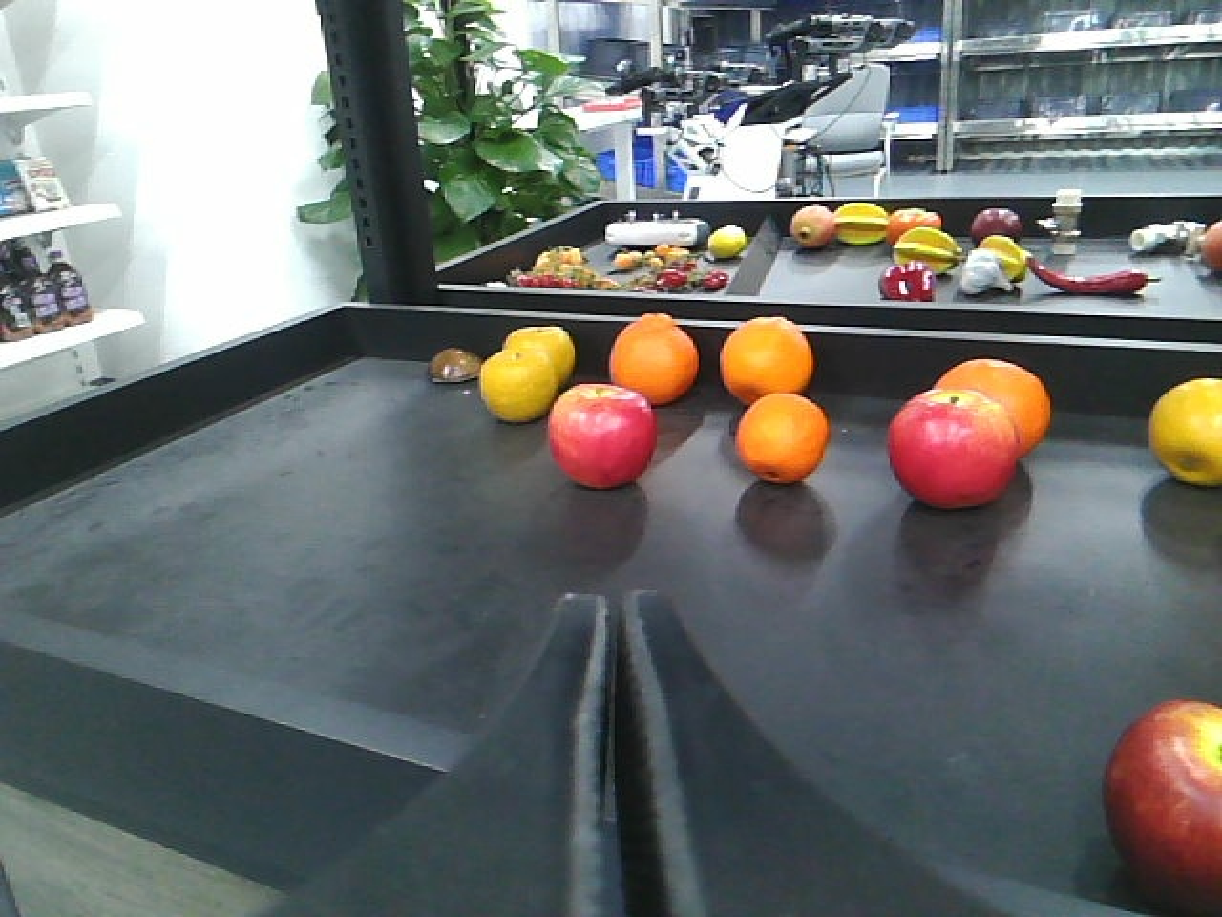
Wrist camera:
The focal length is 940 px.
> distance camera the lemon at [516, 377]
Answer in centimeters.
96.4
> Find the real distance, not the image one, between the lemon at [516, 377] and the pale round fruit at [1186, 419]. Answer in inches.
23.2
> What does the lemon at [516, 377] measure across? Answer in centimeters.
7.9
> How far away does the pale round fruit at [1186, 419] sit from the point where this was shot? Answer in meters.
0.732
